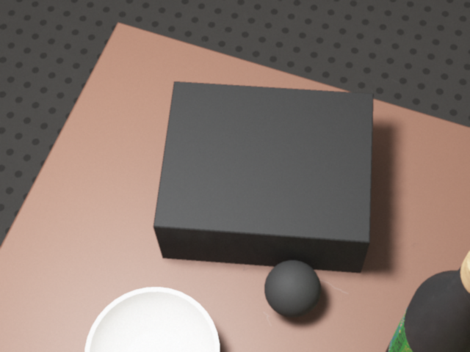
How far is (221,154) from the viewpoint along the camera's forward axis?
650 mm

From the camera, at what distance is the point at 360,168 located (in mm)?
642

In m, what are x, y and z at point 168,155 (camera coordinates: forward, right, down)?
(0.651, -0.050, -0.016)

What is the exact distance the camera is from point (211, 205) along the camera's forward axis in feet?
2.074

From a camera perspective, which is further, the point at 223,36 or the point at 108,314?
the point at 223,36

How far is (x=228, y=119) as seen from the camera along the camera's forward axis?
66.3 centimetres

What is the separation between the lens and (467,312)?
0.464 meters

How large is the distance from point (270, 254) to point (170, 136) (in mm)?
118

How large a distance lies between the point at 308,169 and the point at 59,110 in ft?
2.914

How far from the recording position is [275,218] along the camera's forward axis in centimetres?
62.6

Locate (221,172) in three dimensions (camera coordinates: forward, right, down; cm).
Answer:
(64.4, -1.0, -0.2)

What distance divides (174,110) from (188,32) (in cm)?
86.9

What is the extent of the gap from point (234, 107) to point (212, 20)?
0.883m

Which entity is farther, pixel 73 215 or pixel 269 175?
pixel 73 215

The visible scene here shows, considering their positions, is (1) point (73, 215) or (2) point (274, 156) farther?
(1) point (73, 215)

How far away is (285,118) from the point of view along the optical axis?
2.173ft

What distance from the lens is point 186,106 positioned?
2.196 feet
